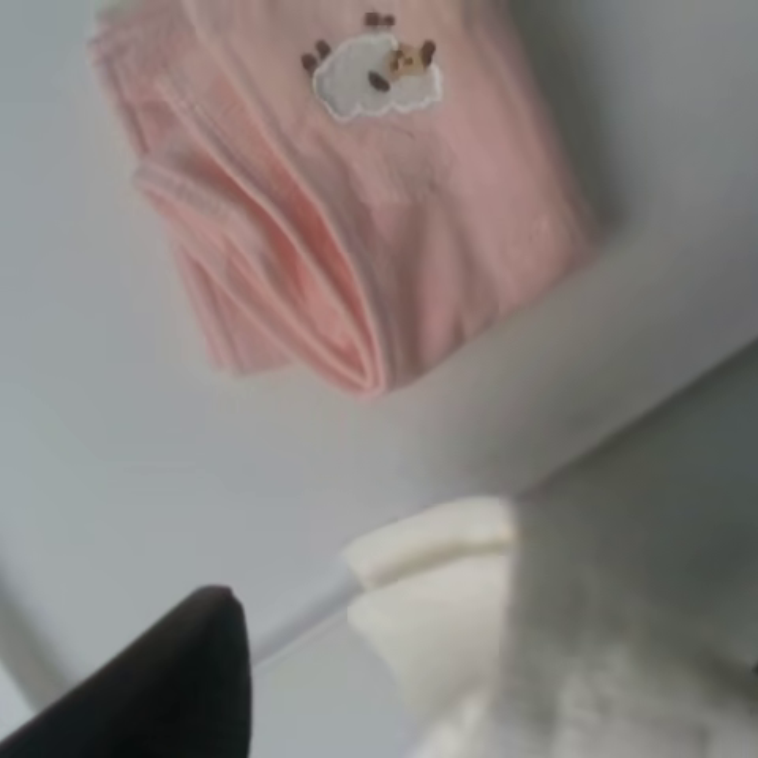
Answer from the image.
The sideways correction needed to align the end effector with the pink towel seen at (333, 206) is 0.050 m left.
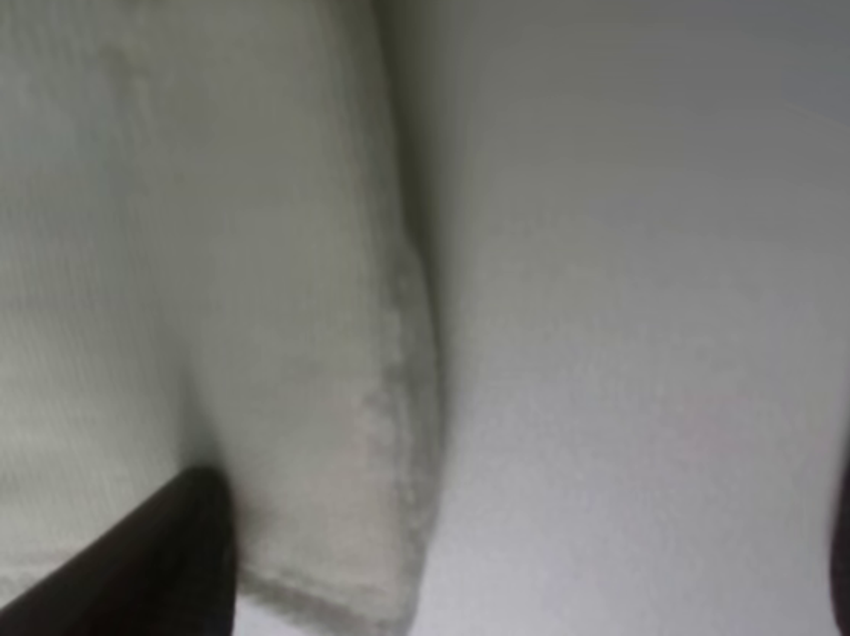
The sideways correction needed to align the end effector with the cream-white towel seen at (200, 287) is 0.037 m left.
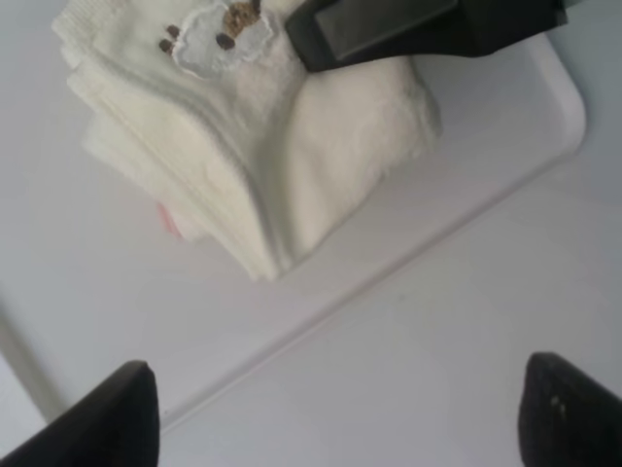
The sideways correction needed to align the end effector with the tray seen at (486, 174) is 0.106 m right.
